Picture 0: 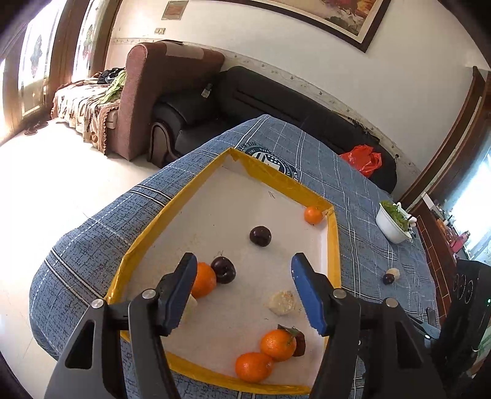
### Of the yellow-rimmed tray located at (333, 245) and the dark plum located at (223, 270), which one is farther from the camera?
yellow-rimmed tray

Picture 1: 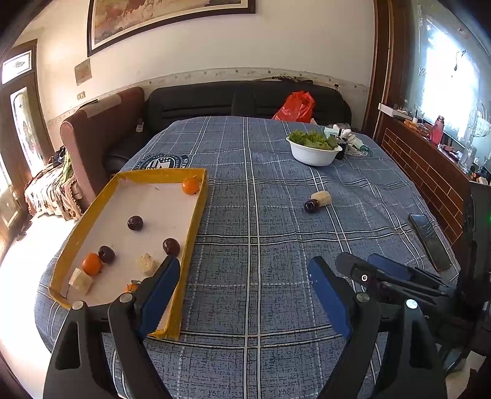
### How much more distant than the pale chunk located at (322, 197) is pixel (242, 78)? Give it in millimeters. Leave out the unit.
1121

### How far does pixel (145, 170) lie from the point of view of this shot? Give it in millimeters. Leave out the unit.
379

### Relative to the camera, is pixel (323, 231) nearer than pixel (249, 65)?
yes

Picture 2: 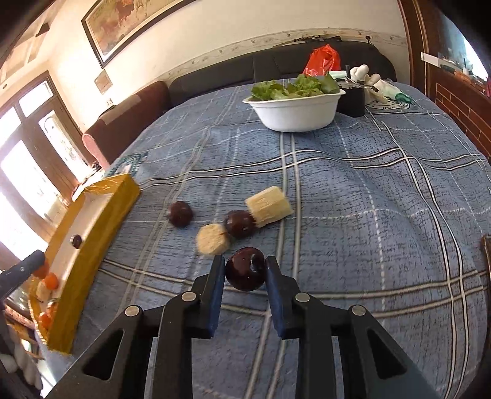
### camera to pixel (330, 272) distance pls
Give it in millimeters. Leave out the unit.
125

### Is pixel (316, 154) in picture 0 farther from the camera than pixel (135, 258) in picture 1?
yes

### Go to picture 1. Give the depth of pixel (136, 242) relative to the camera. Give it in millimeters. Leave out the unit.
278

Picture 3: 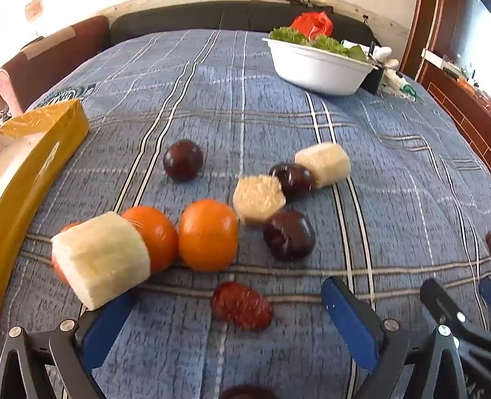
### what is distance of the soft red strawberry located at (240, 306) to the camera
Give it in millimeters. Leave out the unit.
90

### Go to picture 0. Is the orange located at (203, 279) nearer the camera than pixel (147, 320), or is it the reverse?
pixel (147, 320)

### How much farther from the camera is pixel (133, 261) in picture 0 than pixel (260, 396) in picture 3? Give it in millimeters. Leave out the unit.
84

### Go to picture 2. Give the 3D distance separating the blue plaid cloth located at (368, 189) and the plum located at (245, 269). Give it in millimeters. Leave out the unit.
134

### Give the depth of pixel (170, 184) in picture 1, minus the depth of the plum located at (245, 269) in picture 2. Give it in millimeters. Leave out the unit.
289

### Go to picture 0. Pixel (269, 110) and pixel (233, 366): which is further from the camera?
pixel (269, 110)

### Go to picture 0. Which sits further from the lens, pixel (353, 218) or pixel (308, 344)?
pixel (353, 218)

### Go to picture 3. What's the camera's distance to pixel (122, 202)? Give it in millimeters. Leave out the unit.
137

